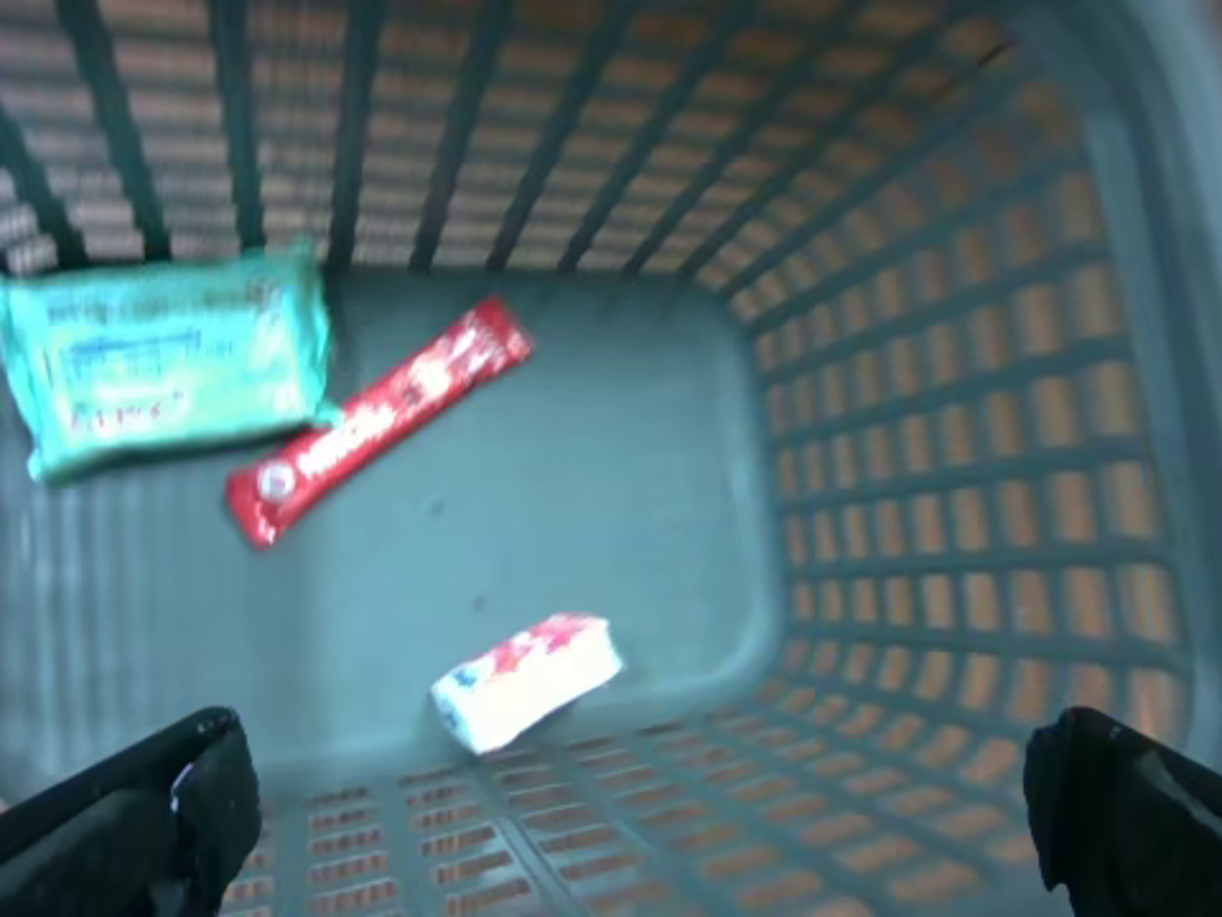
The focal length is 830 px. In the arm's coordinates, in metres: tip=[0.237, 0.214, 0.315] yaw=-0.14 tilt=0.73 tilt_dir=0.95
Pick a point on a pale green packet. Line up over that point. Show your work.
Pale green packet: pixel (161, 355)
Where the gripper would land: (387, 643)
Error right in the image ~ -0.097 m
Error up in the image ~ 0.113 m
Image right, in the arm's axes = (cos(yaw), sin(yaw)) = (cos(-0.14), sin(-0.14)) = (0.990, -0.140)
Image up, in the arm's axes = (-sin(yaw), cos(yaw)) = (0.140, 0.990)
Move = error right * image right + error up * image up = -0.097 * (0.990, -0.140) + 0.113 * (0.140, 0.990) = (-0.080, 0.125) m
Goal = tip + move = (0.237, 0.214) + (-0.080, 0.125) = (0.157, 0.339) m
Length of the move = sqrt((-0.080)**2 + 0.125**2) = 0.148 m
Lined up before moving (within 0.02 m)? 0.148 >= 0.02, so no
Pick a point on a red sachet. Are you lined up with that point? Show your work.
Red sachet: pixel (276, 487)
Where the gripper would land: (387, 643)
Error right in the image ~ -0.051 m
Error up in the image ~ 0.066 m
Image right, in the arm's axes = (cos(yaw), sin(yaw)) = (cos(-0.14), sin(-0.14)) = (0.990, -0.140)
Image up, in the arm's axes = (-sin(yaw), cos(yaw)) = (0.140, 0.990)
Move = error right * image right + error up * image up = -0.051 * (0.990, -0.140) + 0.066 * (0.140, 0.990) = (-0.041, 0.072) m
Goal = tip + move = (0.237, 0.214) + (-0.041, 0.072) = (0.196, 0.286) m
Length of the move = sqrt((-0.041)**2 + 0.072**2) = 0.083 m
Lined up (within 0.02 m)? 0.083 >= 0.02, so no
